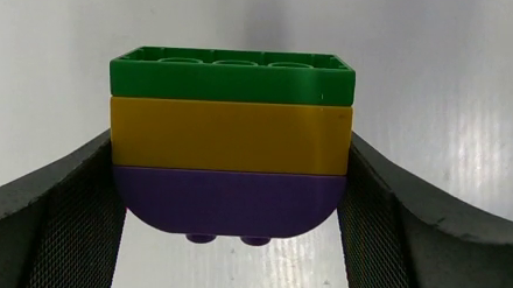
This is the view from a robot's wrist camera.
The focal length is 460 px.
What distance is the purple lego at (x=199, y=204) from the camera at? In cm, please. approximately 12.3 centimetres
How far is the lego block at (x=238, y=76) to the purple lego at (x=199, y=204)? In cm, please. approximately 3.7 centimetres
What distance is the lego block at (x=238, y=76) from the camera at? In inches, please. approximately 4.6 inches
